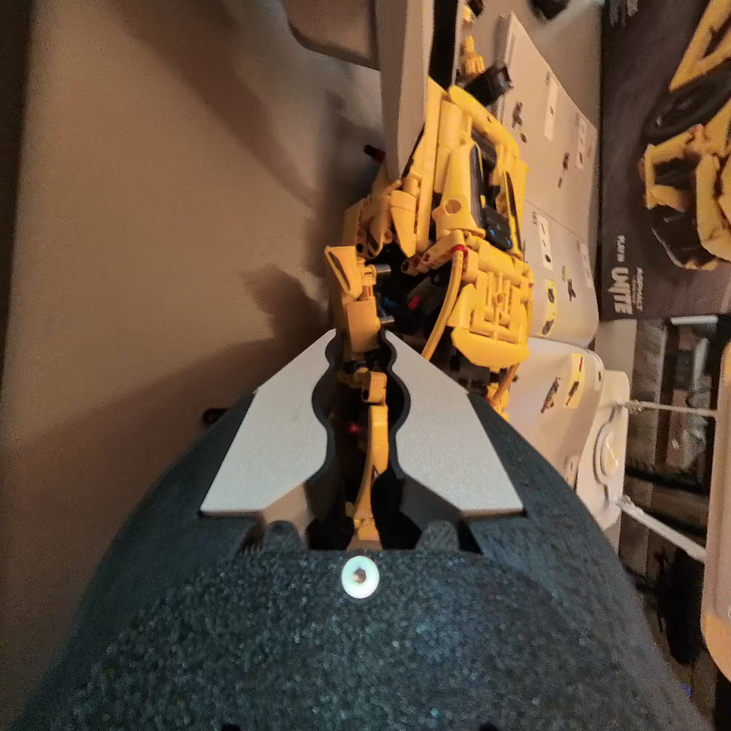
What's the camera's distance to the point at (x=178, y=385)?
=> 13.9 cm
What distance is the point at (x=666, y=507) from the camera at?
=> 234.4 cm
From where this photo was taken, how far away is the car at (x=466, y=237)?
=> 14.8 cm
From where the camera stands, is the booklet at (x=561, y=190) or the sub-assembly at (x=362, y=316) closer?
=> The sub-assembly
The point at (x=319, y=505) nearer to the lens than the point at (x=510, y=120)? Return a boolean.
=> True
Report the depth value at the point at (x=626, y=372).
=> 47.5 cm
